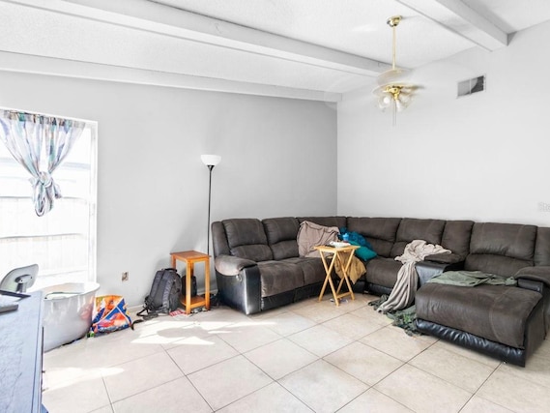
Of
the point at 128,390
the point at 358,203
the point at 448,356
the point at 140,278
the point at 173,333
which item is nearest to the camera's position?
the point at 128,390

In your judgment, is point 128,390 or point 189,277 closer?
point 128,390

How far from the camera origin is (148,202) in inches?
143

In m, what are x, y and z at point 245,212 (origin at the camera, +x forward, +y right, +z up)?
(4.48, -0.43, -0.08)

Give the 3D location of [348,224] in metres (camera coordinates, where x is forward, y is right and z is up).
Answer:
(4.89, 1.17, -0.29)

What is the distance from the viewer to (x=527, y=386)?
81.2 inches

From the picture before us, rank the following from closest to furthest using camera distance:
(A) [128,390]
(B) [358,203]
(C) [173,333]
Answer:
(A) [128,390] < (C) [173,333] < (B) [358,203]

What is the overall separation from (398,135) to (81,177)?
13.9ft

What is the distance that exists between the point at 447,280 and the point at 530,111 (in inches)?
84.9

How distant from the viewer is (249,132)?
448 cm

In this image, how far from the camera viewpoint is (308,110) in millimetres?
5183

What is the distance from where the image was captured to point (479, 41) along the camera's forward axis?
3.33 metres

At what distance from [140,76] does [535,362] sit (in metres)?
4.44

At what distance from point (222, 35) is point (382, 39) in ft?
5.71

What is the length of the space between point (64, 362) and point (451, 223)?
4212 mm

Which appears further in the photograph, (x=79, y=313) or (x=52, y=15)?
(x=79, y=313)

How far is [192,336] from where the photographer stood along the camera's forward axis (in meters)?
2.87

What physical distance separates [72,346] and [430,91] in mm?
5009

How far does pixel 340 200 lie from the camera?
5.56m

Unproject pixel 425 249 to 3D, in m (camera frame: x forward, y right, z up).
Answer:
(3.80, 1.87, -0.53)

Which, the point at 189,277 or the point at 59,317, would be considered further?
the point at 189,277

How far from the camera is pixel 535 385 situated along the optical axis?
2.07 m

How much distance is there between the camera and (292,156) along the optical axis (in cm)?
501
